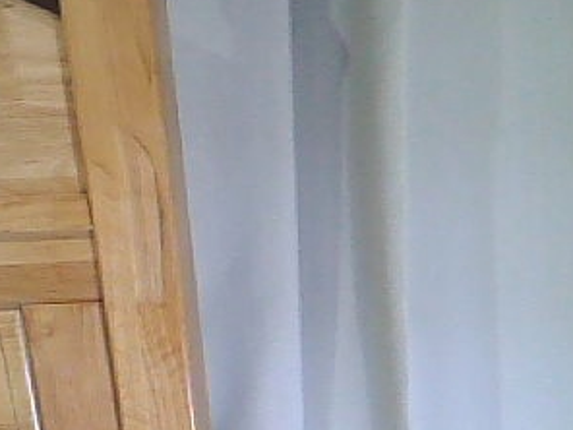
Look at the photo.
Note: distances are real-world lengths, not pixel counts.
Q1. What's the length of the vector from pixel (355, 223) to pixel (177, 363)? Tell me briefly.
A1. It comes to 0.191 metres.

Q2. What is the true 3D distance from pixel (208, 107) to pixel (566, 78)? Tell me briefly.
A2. 0.294 metres

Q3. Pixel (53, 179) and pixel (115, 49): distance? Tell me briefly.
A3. It comes to 0.117 metres.

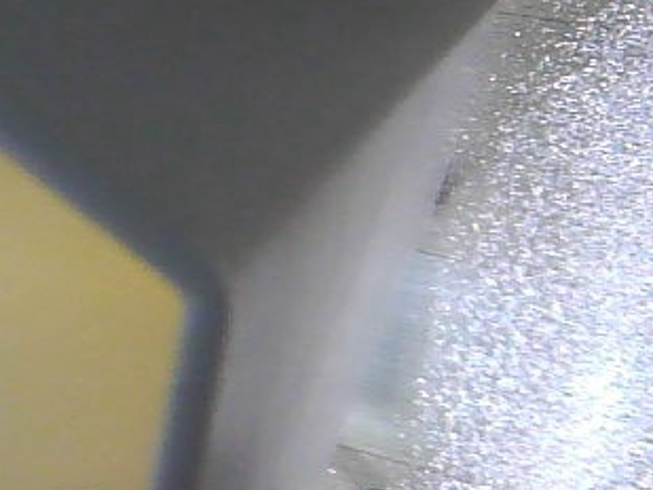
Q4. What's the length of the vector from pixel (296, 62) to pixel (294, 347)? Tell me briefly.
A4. It comes to 0.029 metres.

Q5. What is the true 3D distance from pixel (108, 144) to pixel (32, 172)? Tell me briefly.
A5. 0.006 metres

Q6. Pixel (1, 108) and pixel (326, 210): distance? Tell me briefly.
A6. It comes to 0.035 metres.

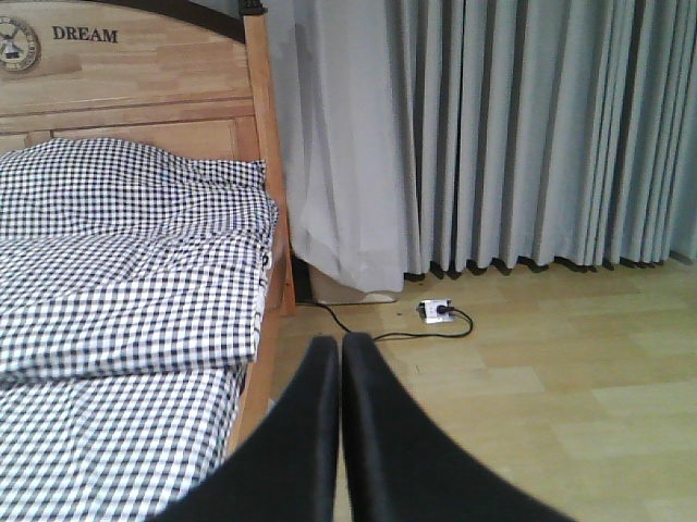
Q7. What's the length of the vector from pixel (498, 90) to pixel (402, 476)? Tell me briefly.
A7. It comes to 2.039 metres.

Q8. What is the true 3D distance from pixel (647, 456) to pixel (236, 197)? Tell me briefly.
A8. 1.257 metres

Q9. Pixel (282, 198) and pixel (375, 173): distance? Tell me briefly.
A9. It comes to 0.335 metres.

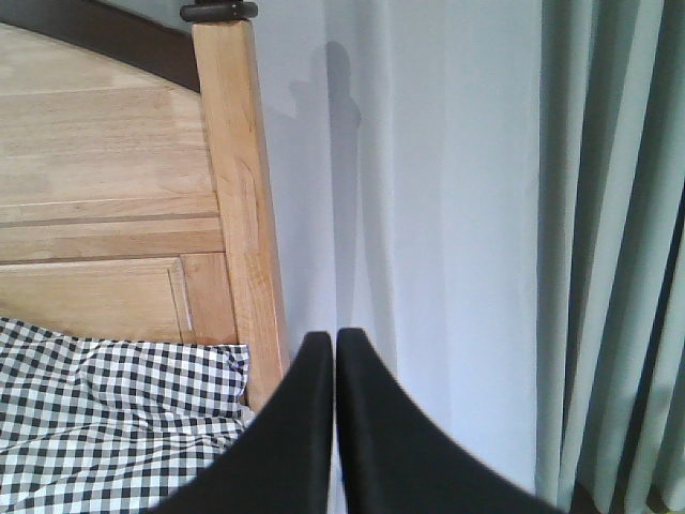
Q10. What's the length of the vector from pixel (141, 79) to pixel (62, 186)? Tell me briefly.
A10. It comes to 0.172 metres.

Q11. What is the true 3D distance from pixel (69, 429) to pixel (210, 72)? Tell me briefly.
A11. 0.452 metres

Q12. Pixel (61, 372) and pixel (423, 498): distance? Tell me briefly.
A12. It comes to 0.751 metres.

